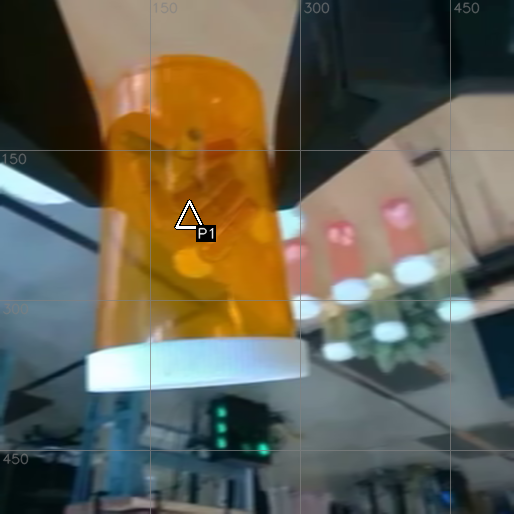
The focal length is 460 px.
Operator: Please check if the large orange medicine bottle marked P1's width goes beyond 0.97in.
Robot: yes
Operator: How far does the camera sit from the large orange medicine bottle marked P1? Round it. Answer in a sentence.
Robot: I'd say 4in.
